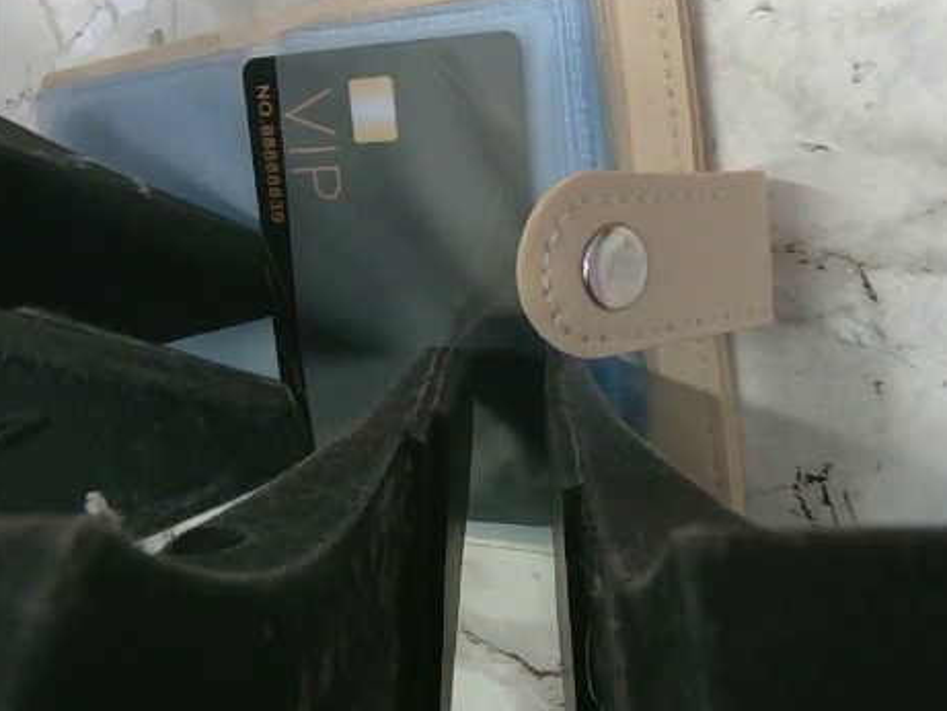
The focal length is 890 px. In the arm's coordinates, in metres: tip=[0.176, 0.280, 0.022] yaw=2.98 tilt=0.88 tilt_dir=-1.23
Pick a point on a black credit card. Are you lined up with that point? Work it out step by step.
Black credit card: pixel (389, 140)
Going straight down, the gripper lands at: (520, 365)
Error right in the picture ~ -0.021 m
Error up in the picture ~ 0.038 m
Picture right, in the arm's axes = (cos(yaw), sin(yaw)) = (cos(2.98), sin(2.98)) = (-0.987, 0.161)
Picture up, in the arm's axes = (-sin(yaw), cos(yaw)) = (-0.161, -0.987)
Move = error right * picture right + error up * picture up = -0.021 * (-0.987, 0.161) + 0.038 * (-0.161, -0.987) = (0.015, -0.041) m
Goal = tip + move = (0.176, 0.280) + (0.015, -0.041) = (0.191, 0.239) m
Length of the move = sqrt(0.015**2 + (-0.041)**2) = 0.044 m
Lined up (within 0.02 m)? 0.044 >= 0.02, so no
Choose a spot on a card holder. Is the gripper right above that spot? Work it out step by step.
Card holder: pixel (703, 233)
Going straight down, the gripper lands at: (520, 365)
Error right in the picture ~ 0.040 m
Error up in the picture ~ 0.027 m
Picture right, in the arm's axes = (cos(yaw), sin(yaw)) = (cos(2.98), sin(2.98)) = (-0.987, 0.161)
Picture up, in the arm's axes = (-sin(yaw), cos(yaw)) = (-0.161, -0.987)
Move = error right * picture right + error up * picture up = 0.040 * (-0.987, 0.161) + 0.027 * (-0.161, -0.987) = (-0.044, -0.020) m
Goal = tip + move = (0.176, 0.280) + (-0.044, -0.020) = (0.132, 0.260) m
Length of the move = sqrt((-0.044)**2 + (-0.020)**2) = 0.048 m
Lined up (within 0.02 m)? 0.048 >= 0.02, so no
